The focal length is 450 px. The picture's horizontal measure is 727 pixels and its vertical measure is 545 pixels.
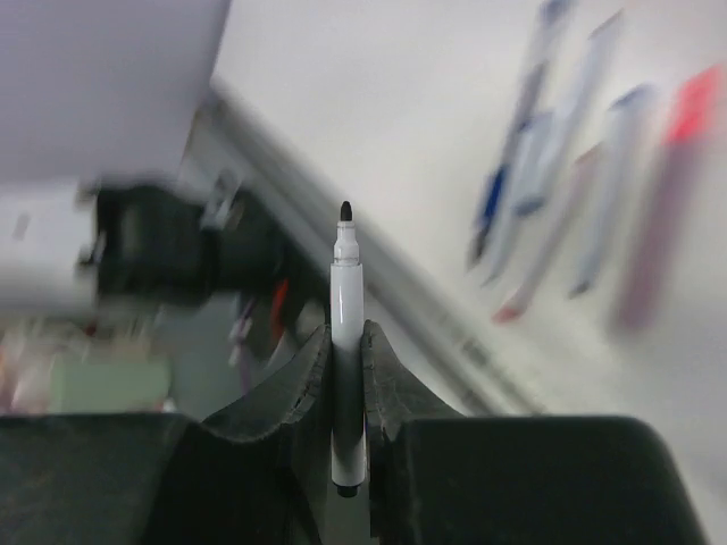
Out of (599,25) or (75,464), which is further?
(599,25)

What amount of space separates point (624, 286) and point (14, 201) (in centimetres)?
33.8

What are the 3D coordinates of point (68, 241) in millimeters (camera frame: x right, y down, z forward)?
(-183, -21, 274)

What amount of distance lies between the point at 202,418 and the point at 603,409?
46.2 centimetres

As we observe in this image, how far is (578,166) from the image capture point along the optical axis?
200mm

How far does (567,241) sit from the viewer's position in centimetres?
20.4

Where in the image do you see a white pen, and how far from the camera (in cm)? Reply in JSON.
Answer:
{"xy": [347, 302], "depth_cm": 12.7}

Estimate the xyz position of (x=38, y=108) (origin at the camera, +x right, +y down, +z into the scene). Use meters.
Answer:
(-0.353, -0.180, 0.478)

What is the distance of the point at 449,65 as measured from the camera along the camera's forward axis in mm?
260

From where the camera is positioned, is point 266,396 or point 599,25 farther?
point 599,25

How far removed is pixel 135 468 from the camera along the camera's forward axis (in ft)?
0.104

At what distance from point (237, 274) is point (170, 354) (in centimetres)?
34.5

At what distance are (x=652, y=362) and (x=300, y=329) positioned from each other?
0.843 ft

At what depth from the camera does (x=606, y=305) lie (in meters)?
0.191

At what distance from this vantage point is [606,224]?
19.1 cm

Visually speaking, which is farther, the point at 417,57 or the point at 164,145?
the point at 164,145

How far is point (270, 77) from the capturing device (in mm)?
427

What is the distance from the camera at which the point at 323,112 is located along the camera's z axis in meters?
0.359
